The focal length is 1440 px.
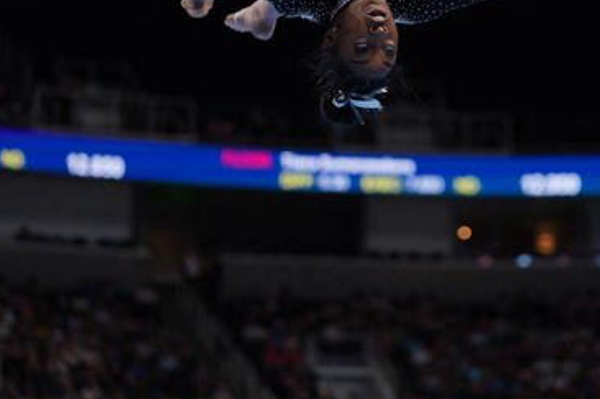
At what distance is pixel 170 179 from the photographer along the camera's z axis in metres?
26.0

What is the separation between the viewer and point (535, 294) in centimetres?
2898

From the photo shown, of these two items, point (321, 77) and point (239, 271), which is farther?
point (239, 271)

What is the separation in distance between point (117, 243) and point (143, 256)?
1.85 feet

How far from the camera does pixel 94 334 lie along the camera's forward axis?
958 inches

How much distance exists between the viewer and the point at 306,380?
24.7 metres

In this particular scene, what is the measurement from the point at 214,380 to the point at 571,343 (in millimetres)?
6653

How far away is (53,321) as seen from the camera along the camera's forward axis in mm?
24265

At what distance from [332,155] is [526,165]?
3.67 m

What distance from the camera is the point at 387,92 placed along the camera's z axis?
5.70m

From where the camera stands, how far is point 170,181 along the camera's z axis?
1027 inches

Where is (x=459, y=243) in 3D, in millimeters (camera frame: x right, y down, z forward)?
(3355, 933, 30270)

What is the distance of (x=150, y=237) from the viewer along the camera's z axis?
2894 cm

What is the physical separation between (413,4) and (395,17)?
0.29 feet

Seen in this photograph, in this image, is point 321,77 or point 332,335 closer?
point 321,77

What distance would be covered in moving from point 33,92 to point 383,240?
314 inches

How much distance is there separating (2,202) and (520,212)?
1086 cm

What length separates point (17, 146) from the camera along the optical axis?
24826mm

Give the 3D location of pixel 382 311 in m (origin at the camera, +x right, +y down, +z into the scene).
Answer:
(1.57, 2.13, 27.46)

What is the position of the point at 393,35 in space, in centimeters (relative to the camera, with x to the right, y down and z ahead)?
(35, -62, 546)
